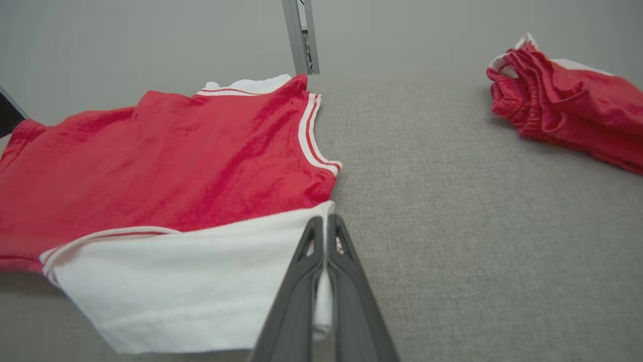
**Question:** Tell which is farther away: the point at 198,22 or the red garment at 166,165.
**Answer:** the point at 198,22

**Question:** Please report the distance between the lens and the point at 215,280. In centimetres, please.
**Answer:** 11.3 cm

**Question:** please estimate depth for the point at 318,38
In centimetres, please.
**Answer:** 63.8 cm

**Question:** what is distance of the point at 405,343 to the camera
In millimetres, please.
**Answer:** 118 mm

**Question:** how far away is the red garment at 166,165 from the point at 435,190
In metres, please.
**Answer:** 0.231 m

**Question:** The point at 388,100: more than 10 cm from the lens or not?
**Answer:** yes

